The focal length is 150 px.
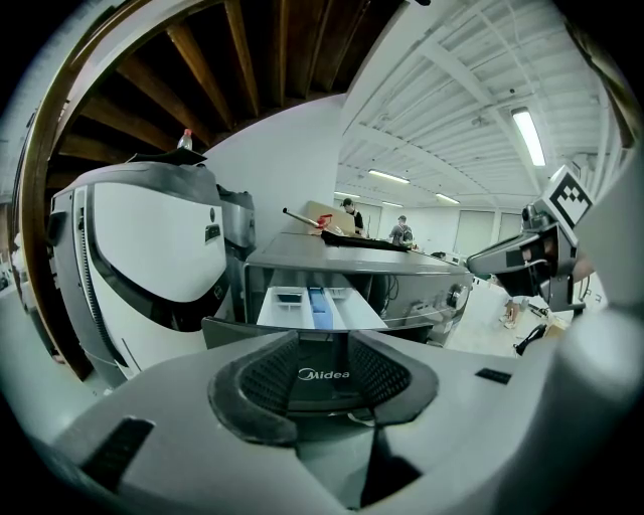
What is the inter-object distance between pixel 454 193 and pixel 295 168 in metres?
4.902

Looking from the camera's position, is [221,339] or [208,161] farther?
[208,161]

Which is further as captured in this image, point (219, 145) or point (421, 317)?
point (219, 145)

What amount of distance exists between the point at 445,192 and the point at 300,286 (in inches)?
218.70

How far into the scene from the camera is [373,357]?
0.236 feet

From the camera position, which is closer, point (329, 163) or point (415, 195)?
point (329, 163)

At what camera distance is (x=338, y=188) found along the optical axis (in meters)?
4.490

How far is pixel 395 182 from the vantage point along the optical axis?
12.494ft

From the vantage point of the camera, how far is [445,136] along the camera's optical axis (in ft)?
5.266

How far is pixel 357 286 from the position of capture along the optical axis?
24.4 centimetres

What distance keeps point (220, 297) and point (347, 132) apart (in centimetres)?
275.4

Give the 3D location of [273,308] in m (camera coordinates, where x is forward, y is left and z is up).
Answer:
(0.174, 0.061, -0.062)

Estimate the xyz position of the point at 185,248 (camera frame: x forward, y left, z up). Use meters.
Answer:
(0.330, 0.374, 0.022)

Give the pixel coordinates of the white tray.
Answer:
(319,307)

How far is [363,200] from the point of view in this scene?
4.695 m

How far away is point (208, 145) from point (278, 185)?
82.3 cm

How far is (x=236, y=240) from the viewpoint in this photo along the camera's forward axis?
0.975m

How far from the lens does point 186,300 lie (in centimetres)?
32.9
